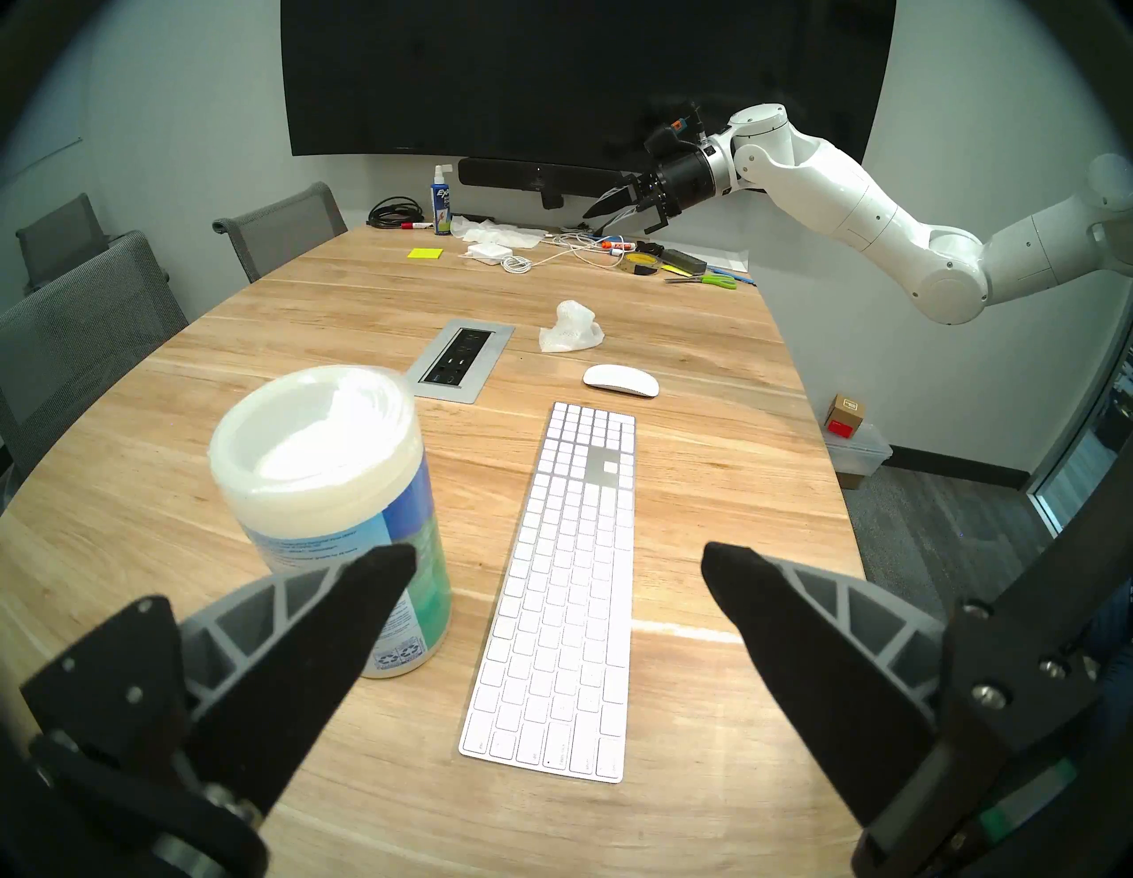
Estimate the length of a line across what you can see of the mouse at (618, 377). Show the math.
Actual span ≈ 11.0 cm
Opposite edges: (585, 371), (658, 386)
Apparent span = sqrt((658 - 585)^2 + (386 - 371)^2) = 75 px
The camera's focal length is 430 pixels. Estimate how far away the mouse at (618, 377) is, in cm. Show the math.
Depth = focal length * actual span / apparent span = 430 * 11.0 / 75 = 63.1 cm
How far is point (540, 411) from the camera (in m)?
0.581
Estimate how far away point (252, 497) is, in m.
0.174
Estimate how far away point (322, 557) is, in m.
0.198
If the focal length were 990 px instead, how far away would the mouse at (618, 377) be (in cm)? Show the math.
Depth = focal length * actual span / apparent span = 990 * 11.0 / 75 = 145.2 cm
